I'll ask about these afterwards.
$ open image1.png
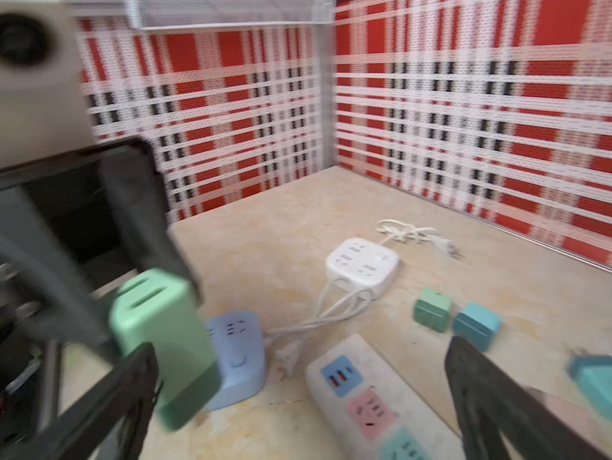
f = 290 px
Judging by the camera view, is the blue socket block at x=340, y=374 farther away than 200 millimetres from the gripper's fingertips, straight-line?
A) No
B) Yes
B)

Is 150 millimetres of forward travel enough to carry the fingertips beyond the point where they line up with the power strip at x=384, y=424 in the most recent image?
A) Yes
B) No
A)

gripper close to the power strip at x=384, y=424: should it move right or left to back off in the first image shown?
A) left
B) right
A)

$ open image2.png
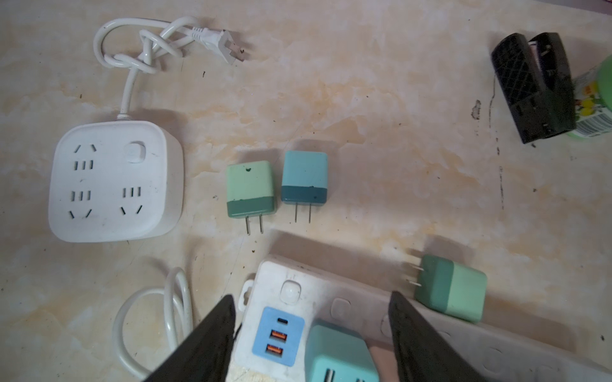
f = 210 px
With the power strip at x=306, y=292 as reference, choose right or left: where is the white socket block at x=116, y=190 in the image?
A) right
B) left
B)

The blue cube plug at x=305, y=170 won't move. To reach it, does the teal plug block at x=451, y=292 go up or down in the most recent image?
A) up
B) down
A)

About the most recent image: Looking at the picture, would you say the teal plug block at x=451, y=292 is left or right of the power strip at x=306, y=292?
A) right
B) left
A)

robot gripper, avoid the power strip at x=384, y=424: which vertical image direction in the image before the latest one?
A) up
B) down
A)

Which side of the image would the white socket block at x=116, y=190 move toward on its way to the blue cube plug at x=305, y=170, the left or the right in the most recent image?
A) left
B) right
B)

